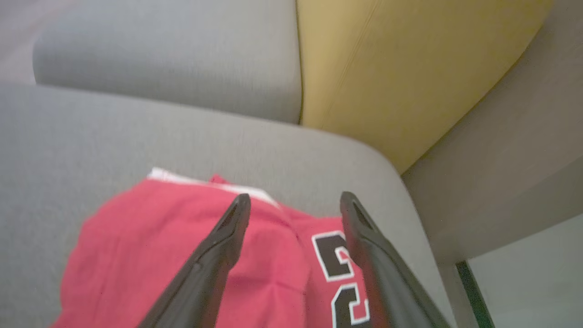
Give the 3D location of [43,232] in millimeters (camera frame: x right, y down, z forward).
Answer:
(-205, 41, 175)

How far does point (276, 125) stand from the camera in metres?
0.351

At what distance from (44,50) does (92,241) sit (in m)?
0.511

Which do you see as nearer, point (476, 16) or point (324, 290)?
point (324, 290)

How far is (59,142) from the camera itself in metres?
0.226

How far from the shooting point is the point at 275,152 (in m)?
0.308

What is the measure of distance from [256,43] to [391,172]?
40.8 cm

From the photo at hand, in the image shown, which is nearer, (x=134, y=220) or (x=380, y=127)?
(x=134, y=220)

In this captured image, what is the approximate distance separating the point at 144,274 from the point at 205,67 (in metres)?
0.424

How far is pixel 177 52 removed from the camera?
0.431 metres

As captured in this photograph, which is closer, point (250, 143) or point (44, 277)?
point (44, 277)

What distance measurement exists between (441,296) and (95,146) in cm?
41.9

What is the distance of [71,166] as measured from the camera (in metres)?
0.213

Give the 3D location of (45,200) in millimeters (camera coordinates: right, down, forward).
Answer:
(-218, 16, 189)

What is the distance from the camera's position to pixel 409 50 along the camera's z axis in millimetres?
338

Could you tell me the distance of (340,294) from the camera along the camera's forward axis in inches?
7.18

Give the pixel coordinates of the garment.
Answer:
(182, 255)

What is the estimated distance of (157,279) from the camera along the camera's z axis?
5.46 inches
